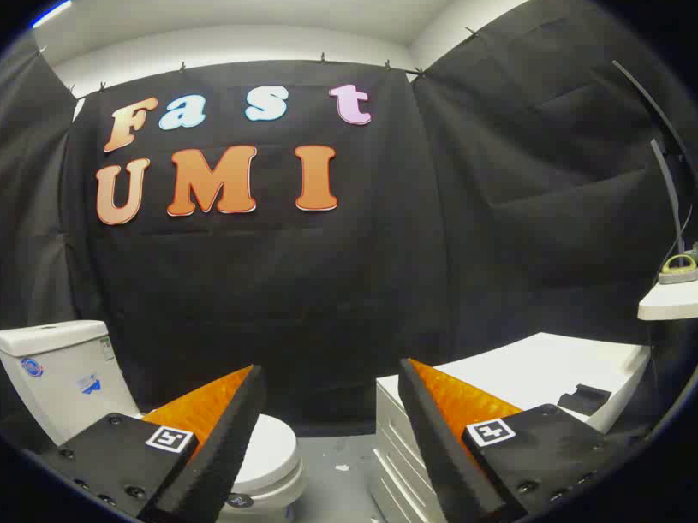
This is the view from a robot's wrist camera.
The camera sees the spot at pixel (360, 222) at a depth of 1.19 m.
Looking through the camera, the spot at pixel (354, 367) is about 1.15 m away.
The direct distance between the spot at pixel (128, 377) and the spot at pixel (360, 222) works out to 1.47 m.
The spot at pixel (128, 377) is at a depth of 0.97 m.
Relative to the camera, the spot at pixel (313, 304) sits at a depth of 1.13 m.
